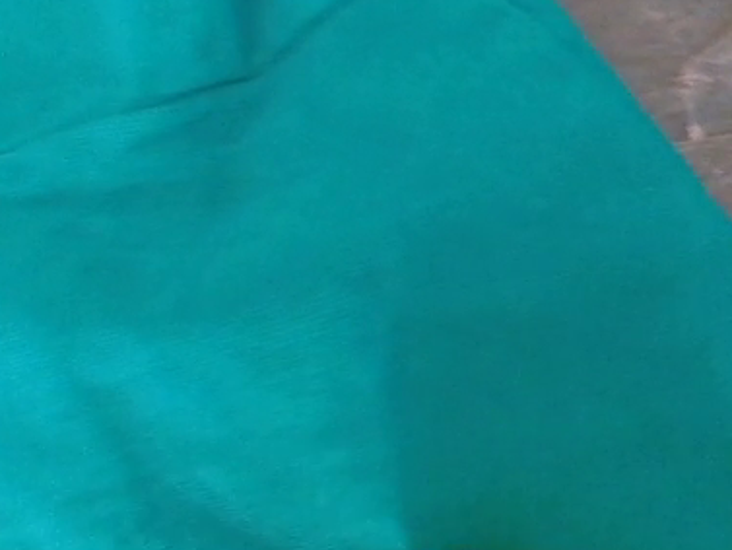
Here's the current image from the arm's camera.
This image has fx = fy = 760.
### Camera distance of point (721,469)?
93 mm.

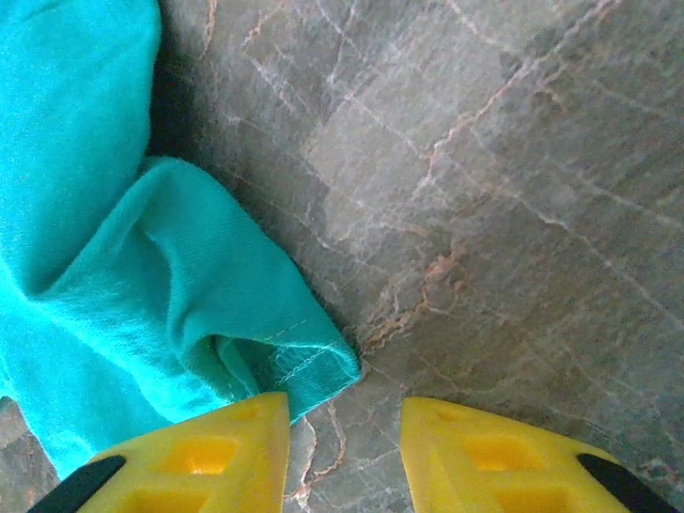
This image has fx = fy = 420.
### Camera distance of point (542,237)?
67 mm.

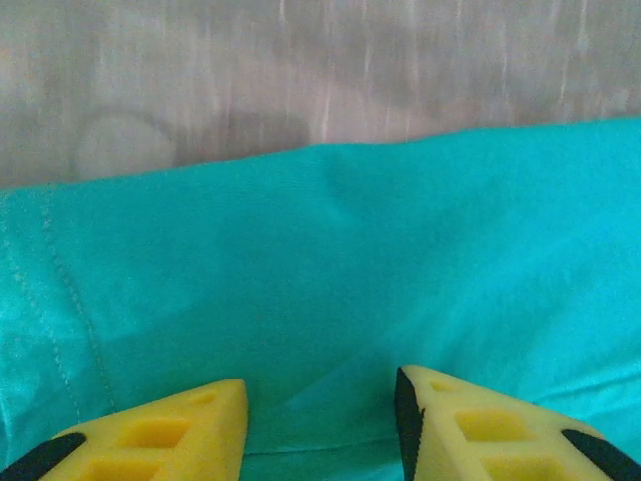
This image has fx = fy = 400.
### Camera distance of point (125,70)?
79 mm.

